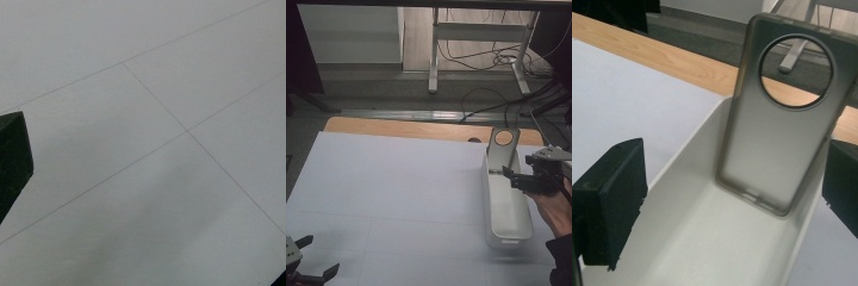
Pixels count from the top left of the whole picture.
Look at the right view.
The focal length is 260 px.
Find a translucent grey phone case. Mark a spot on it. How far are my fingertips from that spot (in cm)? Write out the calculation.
Where the fingertips would meet: at (731, 157), depth ≈ 11.2 cm
Translucent grey phone case: at (783, 137), depth ≈ 21.2 cm
Forward = object depth − fingertip depth = 21.2 − 11.2 = 10.0 cm
Right of the fingertips ≈ 5.1 cm
Down from the fingertips ≈ -1.1 cm
Total distance = √(forward² + right² + down²) = √(10.0² + 5.1² + (-1.1)²) = 11.3 cm
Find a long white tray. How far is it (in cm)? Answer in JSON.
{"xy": [697, 239], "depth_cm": 23.6}
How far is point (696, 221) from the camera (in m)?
0.246
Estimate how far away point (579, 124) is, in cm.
33.1
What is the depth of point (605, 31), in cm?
52.6
